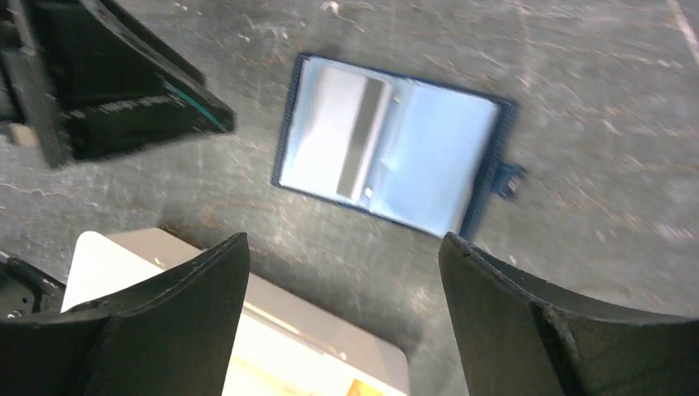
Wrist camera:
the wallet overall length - 17.2 centimetres
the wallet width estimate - 9.9 centimetres
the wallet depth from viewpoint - 24.7 centimetres
